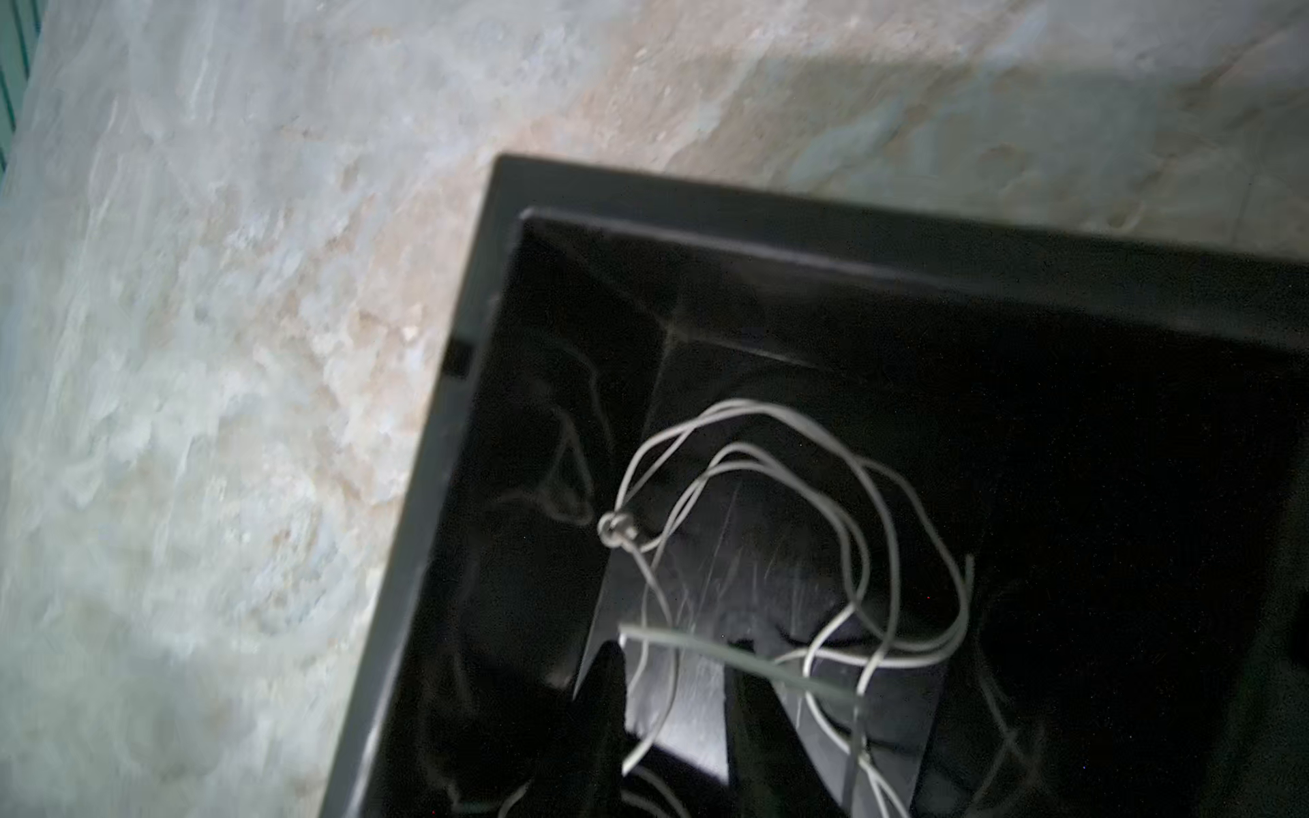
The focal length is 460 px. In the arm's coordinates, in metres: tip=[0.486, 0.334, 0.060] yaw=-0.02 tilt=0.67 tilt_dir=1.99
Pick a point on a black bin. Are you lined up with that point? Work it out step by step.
Black bin: at (849, 212)
Spot straight below the gripper: (715, 603)
Error right in the picture ≈ 0.037 m
Error up in the picture ≈ 0.070 m
Picture right, in the arm's axes = (cos(yaw), sin(yaw)) = (cos(-0.02), sin(-0.02)) = (1.000, -0.020)
Picture up, in the arm's axes = (-sin(yaw), cos(yaw)) = (0.020, 1.000)
Move = error right × picture right + error up × picture up = 0.037 × (1.000, -0.020) + 0.070 × (0.020, 1.000) = (0.038, 0.069) m
Target = tip + move = (0.486, 0.334) + (0.038, 0.069) = (0.524, 0.403) m
Length of the move = √(0.038² + 0.069²) = 0.079 m
Lined up (within 0.02 m)? 0.079 ≥ 0.02, so no
